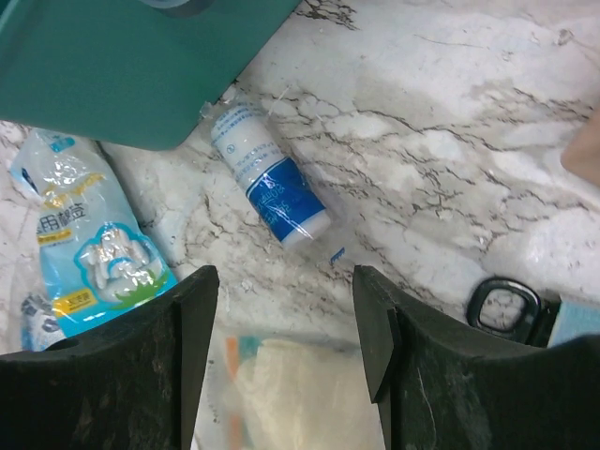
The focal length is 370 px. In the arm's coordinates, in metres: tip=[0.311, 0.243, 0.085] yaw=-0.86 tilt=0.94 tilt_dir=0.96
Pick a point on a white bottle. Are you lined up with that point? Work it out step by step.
White bottle: at (276, 187)
Going straight down, the gripper lands at: (325, 259)
Offset right in the image ≈ -0.017 m
Offset up in the image ≈ 0.038 m
Image right, in the arm's axes = (cos(yaw), sin(yaw)) = (cos(-0.86), sin(-0.86)) = (0.652, -0.758)
Image up, in the arm's axes = (-sin(yaw), cos(yaw)) = (0.758, 0.652)
Move = offset right × image right + offset up × image up = -0.017 × (0.652, -0.758) + 0.038 × (0.758, 0.652) = (0.018, 0.038) m
Goal = tip + move = (0.311, 0.243) + (0.018, 0.038) = (0.329, 0.281) m
Length of the move = √(0.018² + 0.038²) = 0.042 m
Lined up (within 0.02 m)? 0.042 ≥ 0.02, so no
